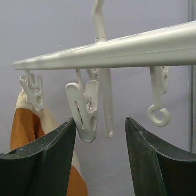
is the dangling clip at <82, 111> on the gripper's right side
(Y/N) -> N
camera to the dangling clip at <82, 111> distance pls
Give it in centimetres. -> It's 12.4 cm away.
